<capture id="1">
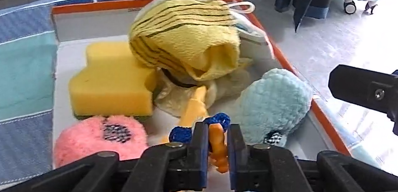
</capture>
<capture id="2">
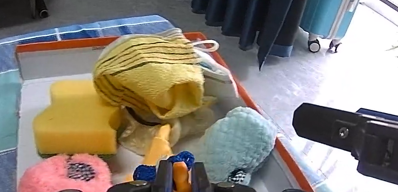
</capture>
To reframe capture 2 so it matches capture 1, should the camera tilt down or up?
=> down
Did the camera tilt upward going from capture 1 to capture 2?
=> yes
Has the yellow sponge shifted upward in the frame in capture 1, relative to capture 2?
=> yes
